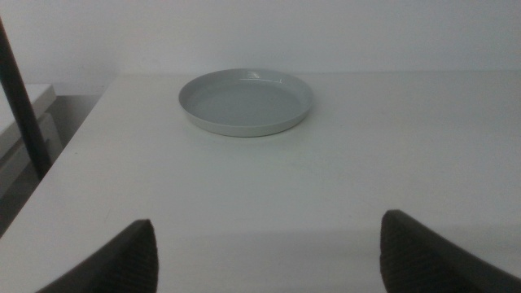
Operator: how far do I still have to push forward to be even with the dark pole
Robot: Approximately 259 millimeters.
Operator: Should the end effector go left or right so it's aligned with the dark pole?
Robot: Left.
